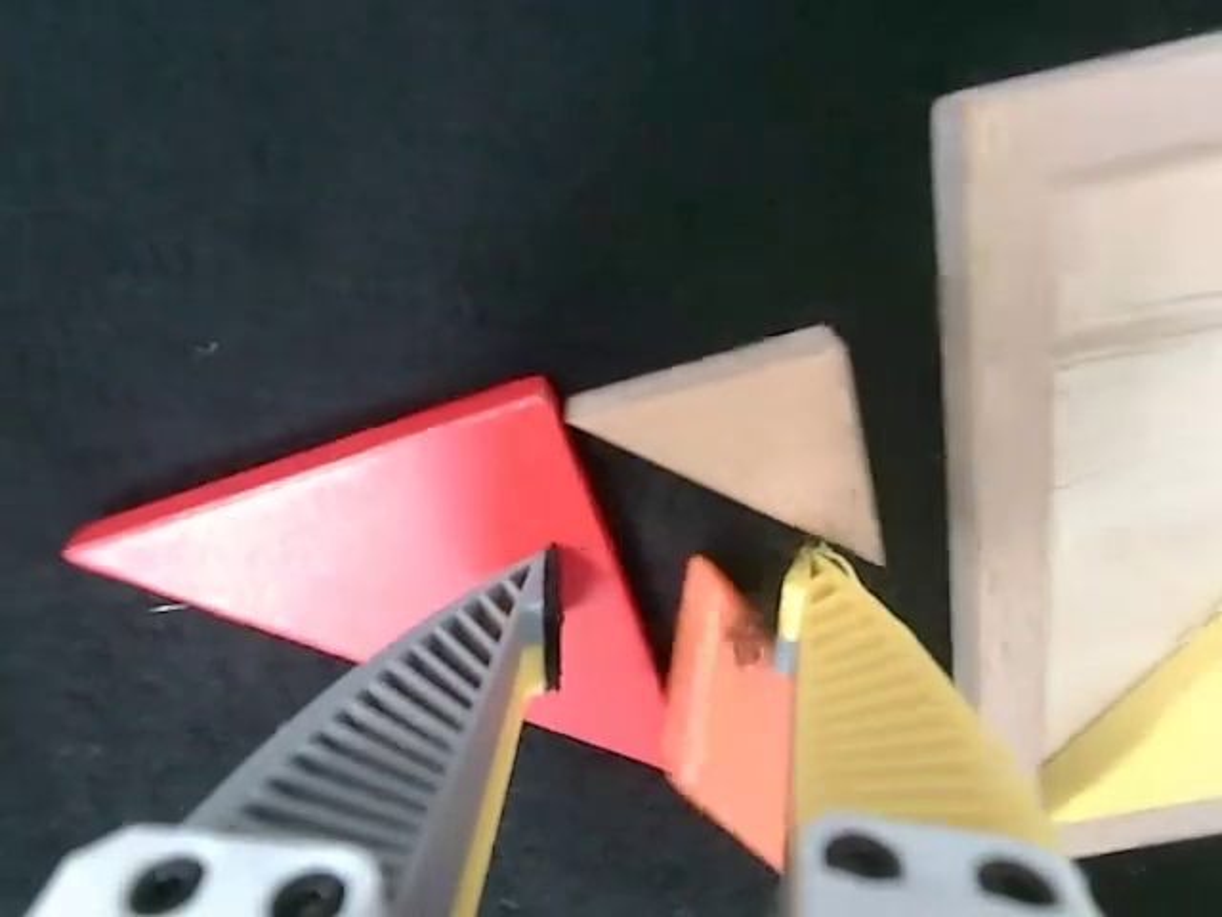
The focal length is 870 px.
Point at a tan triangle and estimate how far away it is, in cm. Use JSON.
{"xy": [757, 421], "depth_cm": 11.1}
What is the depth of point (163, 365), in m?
0.106
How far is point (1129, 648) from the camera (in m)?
0.127
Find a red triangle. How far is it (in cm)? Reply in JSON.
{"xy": [329, 545], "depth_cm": 11.5}
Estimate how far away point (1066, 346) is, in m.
0.104
